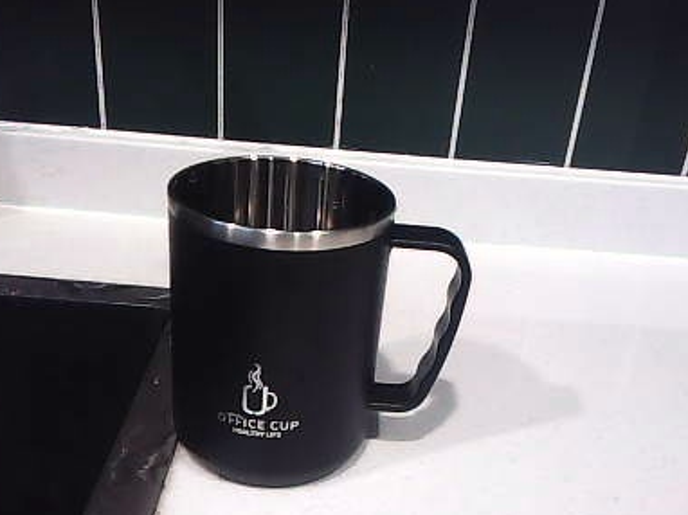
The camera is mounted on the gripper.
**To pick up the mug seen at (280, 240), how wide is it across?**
0.11 m

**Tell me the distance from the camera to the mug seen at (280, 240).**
0.27 m

